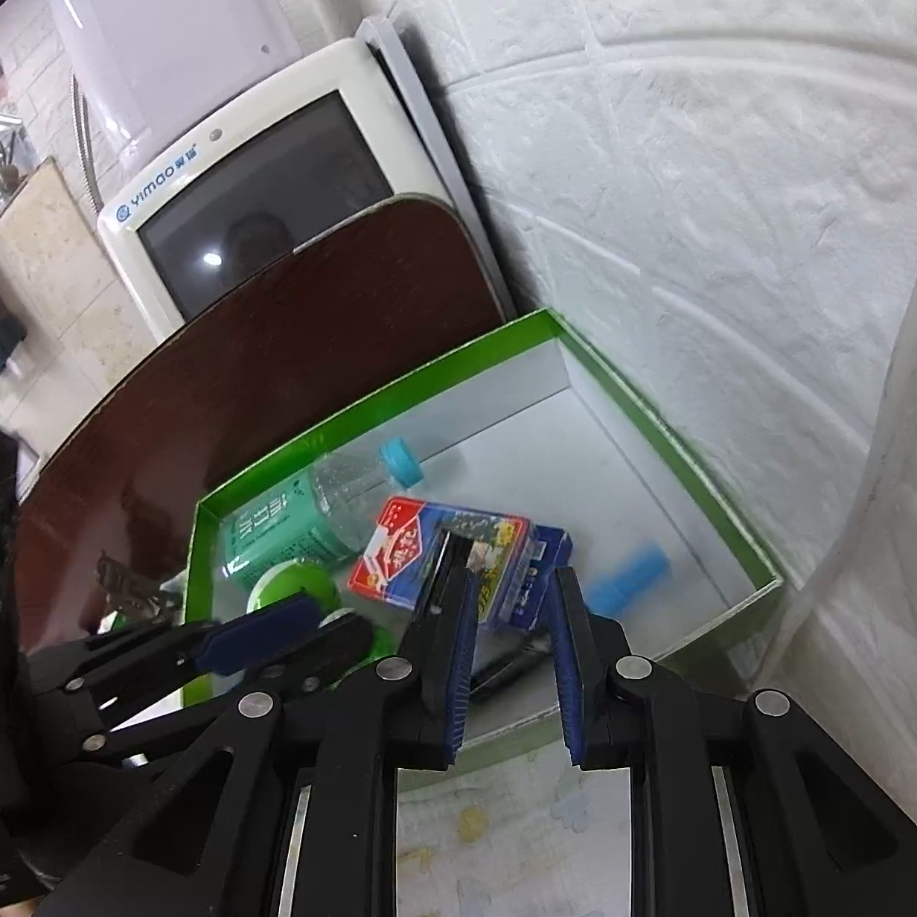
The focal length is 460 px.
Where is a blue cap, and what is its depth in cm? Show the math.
Location: (395, 452)
Edge pixels: (387, 442), (415, 484)
Apparent span = sqrt((415 - 387)^2 + (484 - 442)^2) = 50 px
True span: about 3.0 cm
Distance = focal length * true span / apparent span = 460 * 3.0 / 50 = 27.6 cm
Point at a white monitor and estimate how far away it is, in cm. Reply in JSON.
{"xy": [316, 144], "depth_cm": 20.8}
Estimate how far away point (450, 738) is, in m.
0.067
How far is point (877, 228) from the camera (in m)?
0.050
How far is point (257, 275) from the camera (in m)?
0.202
